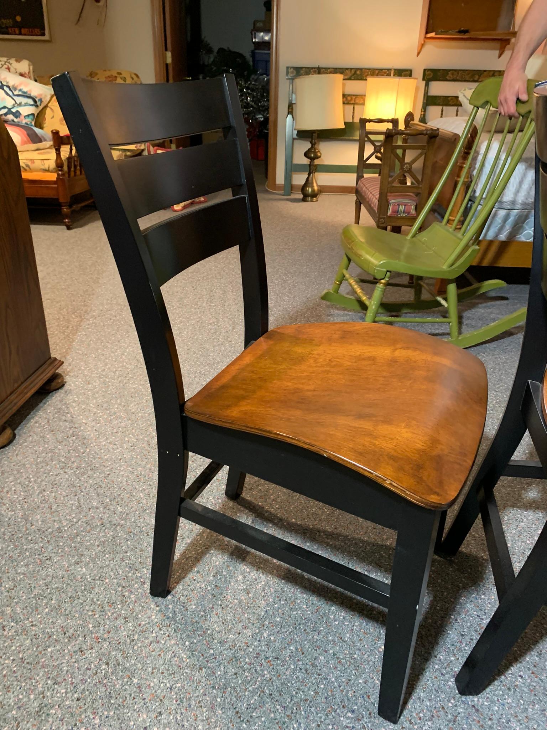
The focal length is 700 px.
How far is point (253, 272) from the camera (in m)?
1.30
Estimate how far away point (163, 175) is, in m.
1.10
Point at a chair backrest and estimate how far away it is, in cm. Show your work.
Position in the image: (163, 191)
Edges: (149, 86), (181, 454)
Size in the image = sqrt((181 - 149)^2 + (454 - 86)^2) = 369 px
Actual size ≈ 58.4 cm
Depth = focal length * actual size / size in the image = 700 * 58.4 / 369 = 110.8 cm
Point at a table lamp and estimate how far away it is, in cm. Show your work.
Position in the image: (316, 117)
Edges: (308, 202), (322, 73)
Size in the image = sqrt((322 - 308)^2 + (202 - 73)^2) = 130 px
Actual size ≈ 75.5 cm
Depth = focal length * actual size / size in the image = 700 * 75.5 / 130 = 406.5 cm
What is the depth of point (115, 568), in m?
1.36
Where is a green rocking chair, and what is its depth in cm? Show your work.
Position in the image: (439, 237)
Edges: (383, 320), (534, 82)
Size in the image = sqrt((534 - 383)^2 + (320 - 82)^2) = 282 px
Actual size ≈ 86.2 cm
Depth = focal length * actual size / size in the image = 700 * 86.2 / 282 = 214.0 cm
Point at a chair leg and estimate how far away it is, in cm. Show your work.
Position in the image: (405, 606)
Edges: (388, 720), (421, 508)
Size in the image = sqrt((421 - 388)^2 + (720 - 508)^2) = 215 px
Actual size ≈ 32.3 cm
Depth = focal length * actual size / size in the image = 700 * 32.3 / 215 = 105.2 cm
